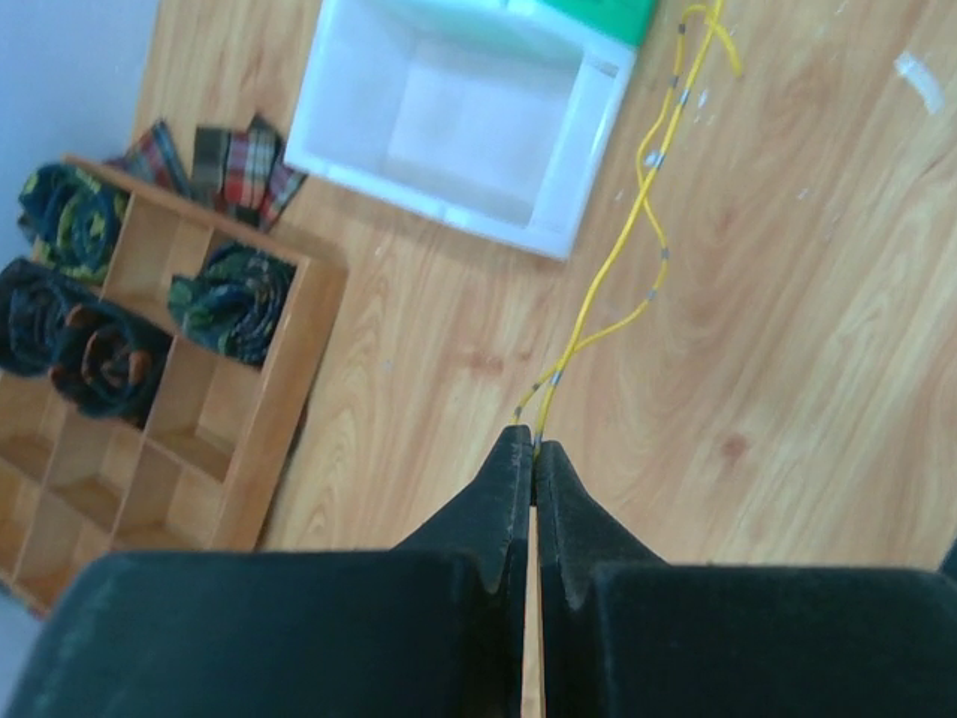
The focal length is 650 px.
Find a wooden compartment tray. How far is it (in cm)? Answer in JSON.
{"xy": [84, 486], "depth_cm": 53.4}
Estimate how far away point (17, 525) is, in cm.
56.3
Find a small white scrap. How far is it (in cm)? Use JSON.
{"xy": [911, 68], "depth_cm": 31.9}
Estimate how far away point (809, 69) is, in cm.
34.0
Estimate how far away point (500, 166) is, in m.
0.420
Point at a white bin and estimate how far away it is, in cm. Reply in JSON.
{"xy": [462, 96], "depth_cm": 43.0}
